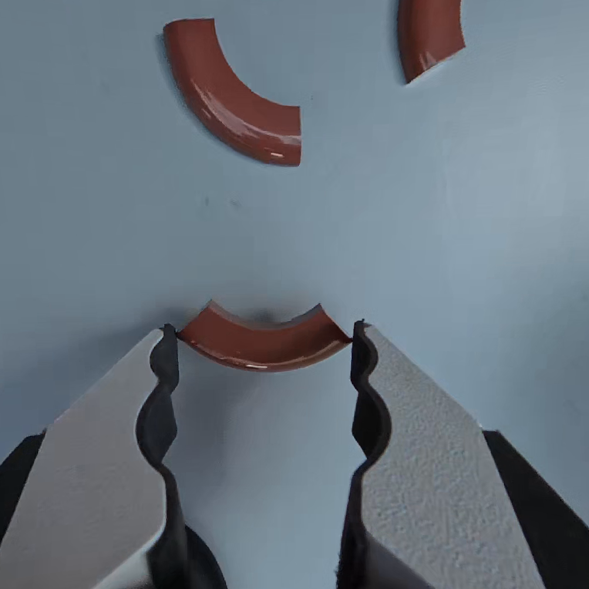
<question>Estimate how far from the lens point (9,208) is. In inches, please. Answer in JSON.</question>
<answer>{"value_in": 6.2}</answer>
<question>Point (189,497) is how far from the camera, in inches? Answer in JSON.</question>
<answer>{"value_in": 6.9}</answer>
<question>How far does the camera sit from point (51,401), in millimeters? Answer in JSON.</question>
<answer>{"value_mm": 165}</answer>
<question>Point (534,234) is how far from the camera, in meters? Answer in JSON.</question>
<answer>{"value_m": 0.181}</answer>
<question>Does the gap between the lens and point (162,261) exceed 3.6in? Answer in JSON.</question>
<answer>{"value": true}</answer>
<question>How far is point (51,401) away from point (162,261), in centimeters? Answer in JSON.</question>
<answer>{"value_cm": 6.6}</answer>
